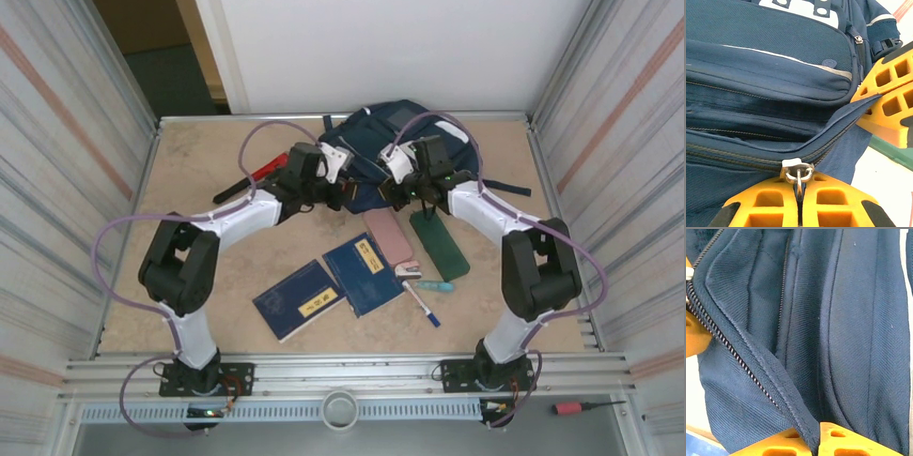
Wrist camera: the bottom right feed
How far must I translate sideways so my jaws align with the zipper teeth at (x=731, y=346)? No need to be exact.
0.03 m left, more or less.
